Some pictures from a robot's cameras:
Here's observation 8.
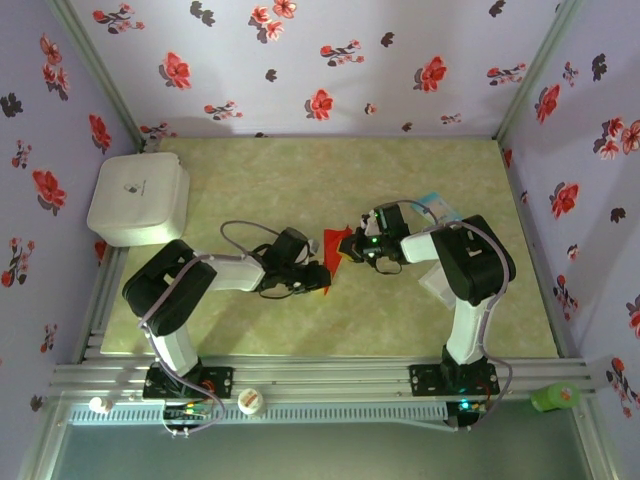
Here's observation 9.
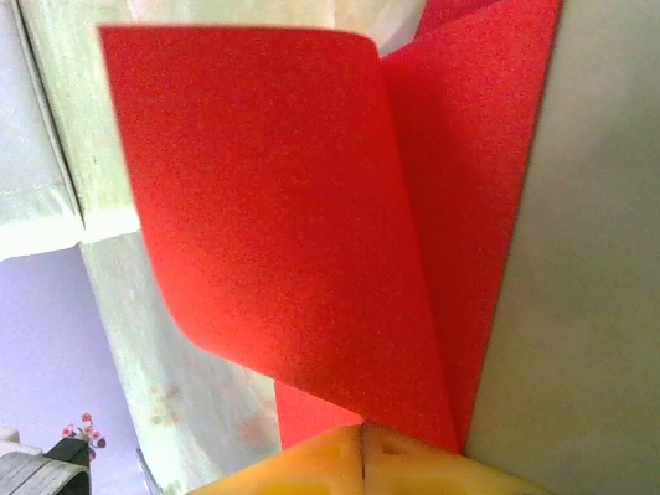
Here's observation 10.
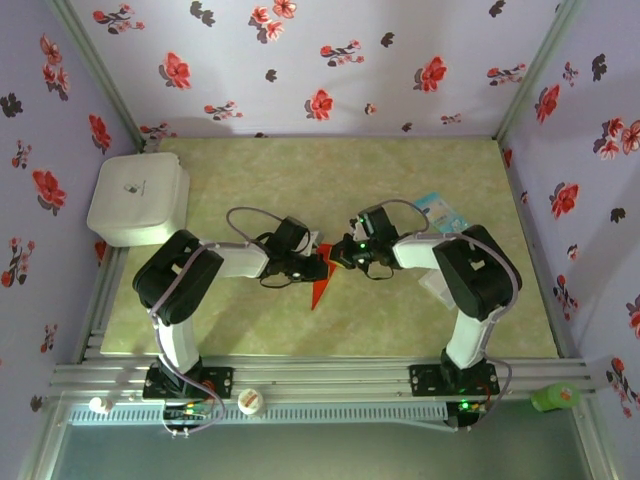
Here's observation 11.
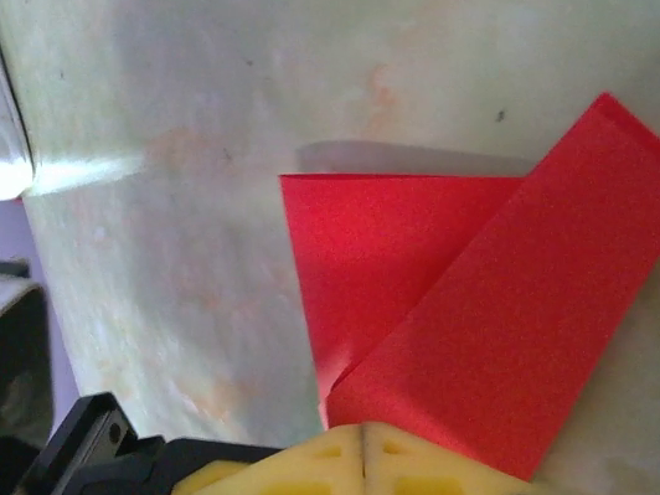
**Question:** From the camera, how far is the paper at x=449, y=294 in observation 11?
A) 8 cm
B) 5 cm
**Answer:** A) 8 cm

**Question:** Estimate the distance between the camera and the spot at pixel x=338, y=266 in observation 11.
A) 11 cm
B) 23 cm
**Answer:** A) 11 cm

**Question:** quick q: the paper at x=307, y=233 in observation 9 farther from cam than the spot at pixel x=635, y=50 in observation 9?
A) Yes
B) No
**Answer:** A) Yes

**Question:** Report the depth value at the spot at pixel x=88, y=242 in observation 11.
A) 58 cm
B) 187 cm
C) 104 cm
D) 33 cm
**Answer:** D) 33 cm

